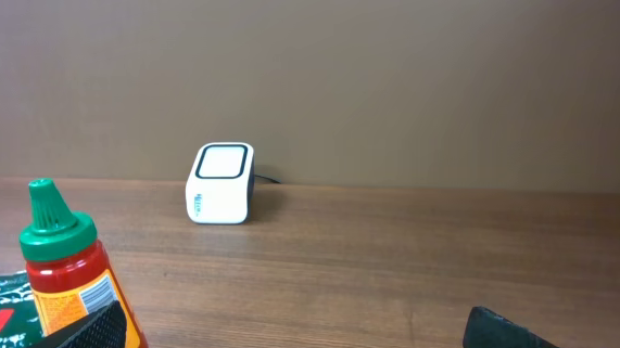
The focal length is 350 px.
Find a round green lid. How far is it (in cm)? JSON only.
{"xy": [61, 232], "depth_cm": 20.9}
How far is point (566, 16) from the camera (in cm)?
48.5
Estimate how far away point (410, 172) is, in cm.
61.0
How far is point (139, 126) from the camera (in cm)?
63.2
